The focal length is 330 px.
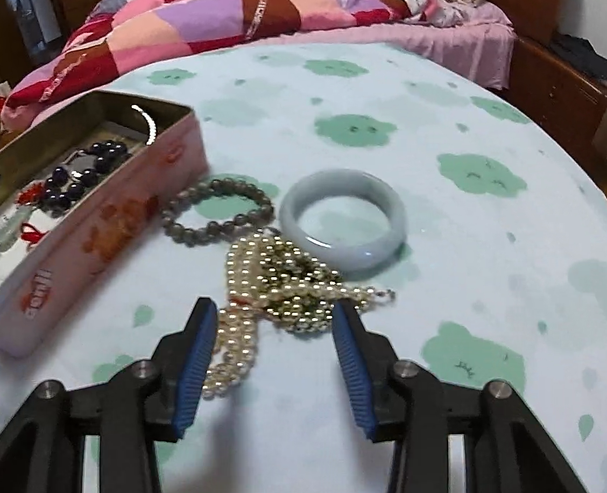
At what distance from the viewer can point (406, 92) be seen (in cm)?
28.6

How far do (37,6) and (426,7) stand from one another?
4.65 m

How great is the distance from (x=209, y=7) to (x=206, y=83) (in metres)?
0.67

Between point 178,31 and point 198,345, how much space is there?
3.003ft

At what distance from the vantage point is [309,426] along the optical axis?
4.93 inches

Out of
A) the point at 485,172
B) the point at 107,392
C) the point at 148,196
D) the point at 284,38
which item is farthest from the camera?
the point at 284,38

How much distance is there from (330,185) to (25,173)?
0.26 meters

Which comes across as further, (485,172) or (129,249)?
(485,172)

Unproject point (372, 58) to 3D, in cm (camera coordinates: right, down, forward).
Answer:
(8.5, -21.7, 33.6)

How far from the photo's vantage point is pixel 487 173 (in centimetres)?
21.6

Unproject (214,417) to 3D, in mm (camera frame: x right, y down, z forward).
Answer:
(-37, 75, 127)

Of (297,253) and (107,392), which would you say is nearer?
(107,392)

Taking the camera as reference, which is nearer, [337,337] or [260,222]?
[337,337]

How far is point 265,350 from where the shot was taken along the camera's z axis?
14.7 centimetres

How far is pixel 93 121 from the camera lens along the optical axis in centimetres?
25.8

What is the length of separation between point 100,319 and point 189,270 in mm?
59

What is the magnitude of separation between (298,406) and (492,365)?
0.308 ft

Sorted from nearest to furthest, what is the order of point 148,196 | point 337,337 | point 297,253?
point 337,337, point 297,253, point 148,196

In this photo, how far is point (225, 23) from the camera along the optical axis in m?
0.75

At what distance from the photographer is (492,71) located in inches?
43.85

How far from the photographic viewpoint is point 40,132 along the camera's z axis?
207mm

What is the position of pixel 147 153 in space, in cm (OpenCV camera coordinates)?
(-9.1, -5.4, 17.2)

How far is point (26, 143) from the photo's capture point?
0.20m
